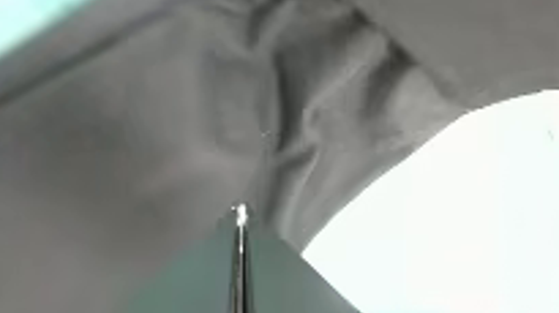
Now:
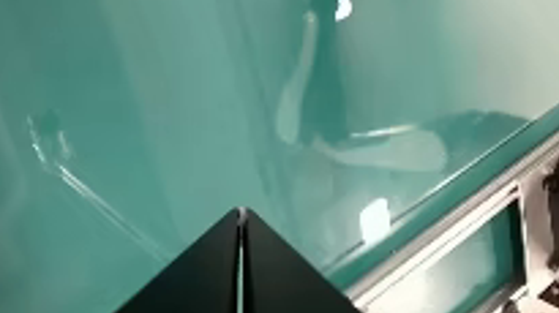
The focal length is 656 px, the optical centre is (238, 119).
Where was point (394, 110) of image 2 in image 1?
out of view
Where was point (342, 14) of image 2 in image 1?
out of view
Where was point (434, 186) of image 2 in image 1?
out of view
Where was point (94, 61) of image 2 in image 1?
out of view
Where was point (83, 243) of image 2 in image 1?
out of view
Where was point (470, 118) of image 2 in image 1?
out of view
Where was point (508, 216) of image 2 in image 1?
out of view
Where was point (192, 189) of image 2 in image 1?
out of view
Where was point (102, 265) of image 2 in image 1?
out of view
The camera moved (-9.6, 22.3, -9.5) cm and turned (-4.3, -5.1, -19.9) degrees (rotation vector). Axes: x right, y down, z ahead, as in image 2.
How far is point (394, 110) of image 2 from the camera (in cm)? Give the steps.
Same point in image 1: out of view, so can't triangulate
Depth by eye: about 51.2 cm
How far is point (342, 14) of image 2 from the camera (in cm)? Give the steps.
Same point in image 1: out of view, so can't triangulate
Depth by eye: about 46.1 cm
